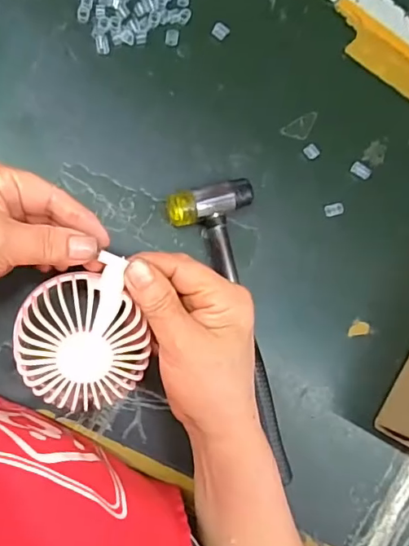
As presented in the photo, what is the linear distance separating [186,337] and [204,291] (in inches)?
1.24

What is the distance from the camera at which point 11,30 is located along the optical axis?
355 mm

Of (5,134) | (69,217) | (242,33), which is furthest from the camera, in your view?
(242,33)

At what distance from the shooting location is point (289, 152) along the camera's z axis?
1.369 ft

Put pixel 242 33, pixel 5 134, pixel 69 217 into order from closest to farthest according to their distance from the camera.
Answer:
pixel 69 217 → pixel 5 134 → pixel 242 33

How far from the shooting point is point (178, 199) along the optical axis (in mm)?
371

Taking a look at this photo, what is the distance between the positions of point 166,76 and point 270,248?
6.03 inches

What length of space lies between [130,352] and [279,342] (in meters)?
0.15

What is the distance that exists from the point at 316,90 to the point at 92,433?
31.9cm

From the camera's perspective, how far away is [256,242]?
41.3cm

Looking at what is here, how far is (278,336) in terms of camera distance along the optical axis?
0.42m

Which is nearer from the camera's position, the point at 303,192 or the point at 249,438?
the point at 249,438

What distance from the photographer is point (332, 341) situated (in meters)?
0.43

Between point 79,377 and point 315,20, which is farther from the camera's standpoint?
point 315,20

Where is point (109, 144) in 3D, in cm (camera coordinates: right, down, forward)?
(-7.2, -9.4, 37.7)

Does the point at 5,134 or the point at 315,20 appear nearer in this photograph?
the point at 5,134

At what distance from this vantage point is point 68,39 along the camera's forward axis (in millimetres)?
367

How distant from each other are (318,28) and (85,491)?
1.238 feet

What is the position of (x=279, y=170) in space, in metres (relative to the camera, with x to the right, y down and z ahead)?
(0.056, -0.078, 0.414)

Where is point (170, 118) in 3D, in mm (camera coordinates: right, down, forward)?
(-28, -115, 392)

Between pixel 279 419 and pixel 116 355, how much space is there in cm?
17.1

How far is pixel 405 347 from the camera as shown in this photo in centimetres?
44.9

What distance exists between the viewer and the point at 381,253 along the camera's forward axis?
1.449 feet
